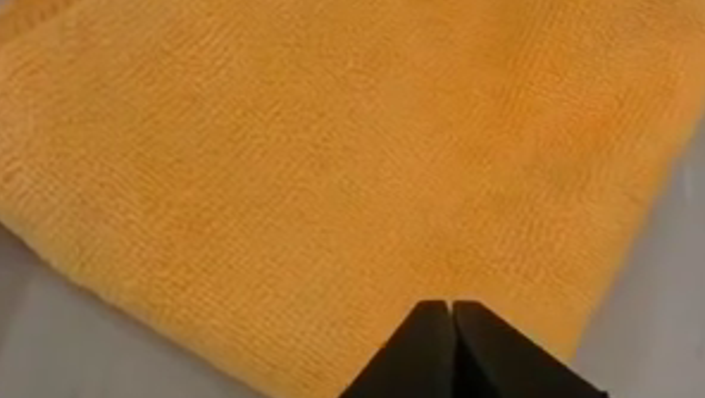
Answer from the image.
camera to pixel (677, 146) distance pls
The depth is 213 mm.

Estimate how far from the lens pixel (570, 246) is.
It's about 198 mm away.

Tell me the distance between the camera and pixel (86, 137).
Somewhere near 175 mm.

Along the viewing direction, how far away is pixel (20, 77)?
That's 174 mm.

How far is pixel (227, 165) from me, looking through this camera?
Pixel (227, 165) sits about 182 mm away.

Looking from the camera, how much further away is pixel (653, 370) than pixel (127, 249)?
Pixel (653, 370) is farther by 32 mm.

Find the distance between pixel (20, 77) and pixel (127, 249).
Roughly 45 mm.

